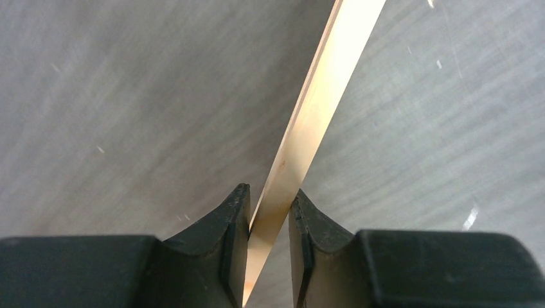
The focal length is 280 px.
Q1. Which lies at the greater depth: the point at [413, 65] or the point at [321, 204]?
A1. the point at [321, 204]

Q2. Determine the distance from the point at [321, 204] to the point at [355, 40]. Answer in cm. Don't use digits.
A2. ten centimetres

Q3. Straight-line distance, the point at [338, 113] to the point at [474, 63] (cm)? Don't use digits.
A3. six centimetres

